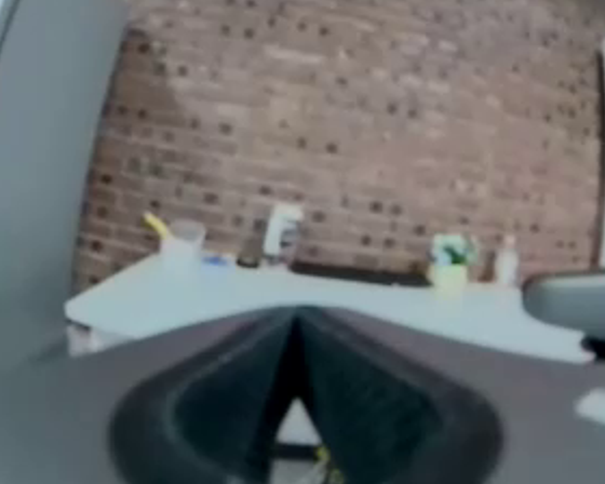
Q: Let me know the depth of the spot at pixel (392,206). [centimeters] Leave out the unit.
A: 109.9
Q: How far does the spot at pixel (348,173) lie from the point of view of this shot? [centimeters] Leave out the unit.
A: 105.8
Q: How far from the camera would you say the spot at pixel (139,327) is? [centimeters] Leave out the unit.
A: 48.6
Q: By how much does the camera's distance to the spot at pixel (318,197) exceed its distance to the spot at pixel (78,85)? [centimeters] Leave out the unit.
A: 37.6
Q: How far does the spot at pixel (130,14) lie from the point of view of this shot? [centimeters] Leave out the unit.
A: 85.1
Q: Quick check: how far is the spot at pixel (392,206) from the spot at pixel (139,327)? [centimeters] Leave out the unit.
A: 86.4
Q: Can you tell how far the spot at pixel (558,68) is from the camera? [centimeters] Leave out the unit.
A: 111.5
Q: How far is the spot at pixel (348,173) from the spot at pixel (558,68)? [centimeters] Leave out the unit.
A: 113.9
